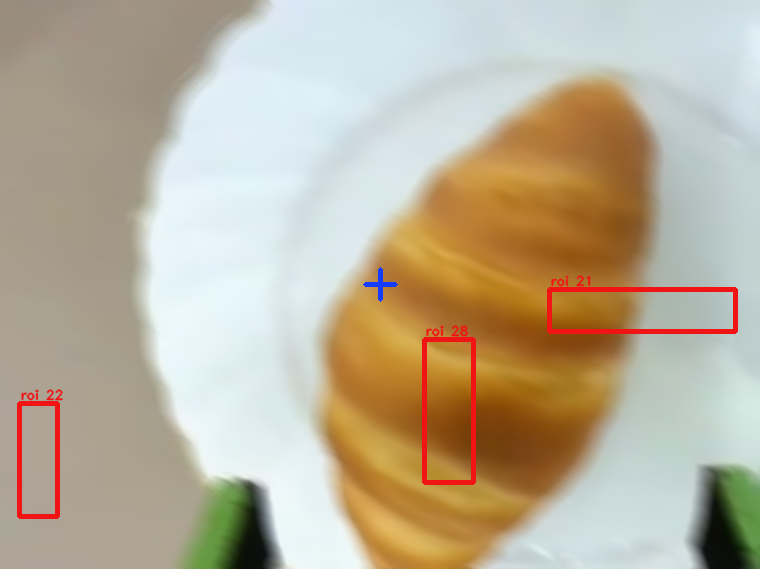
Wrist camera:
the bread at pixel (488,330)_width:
6 centimetres
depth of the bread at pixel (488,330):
16 centimetres
